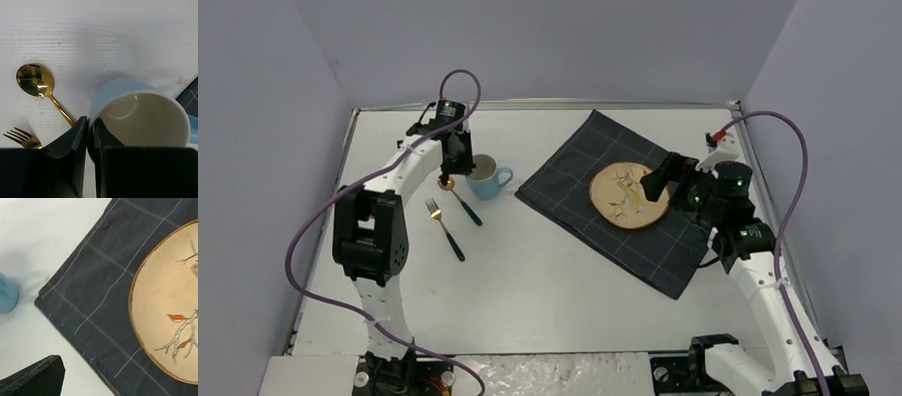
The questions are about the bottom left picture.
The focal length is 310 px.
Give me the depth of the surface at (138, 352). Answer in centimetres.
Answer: 38.0 centimetres
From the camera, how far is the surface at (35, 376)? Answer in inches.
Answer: 4.7 inches
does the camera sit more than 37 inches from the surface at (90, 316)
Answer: no
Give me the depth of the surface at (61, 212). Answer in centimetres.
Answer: 55.7 centimetres
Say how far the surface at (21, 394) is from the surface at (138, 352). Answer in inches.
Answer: 11.2 inches
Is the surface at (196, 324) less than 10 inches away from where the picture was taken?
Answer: no
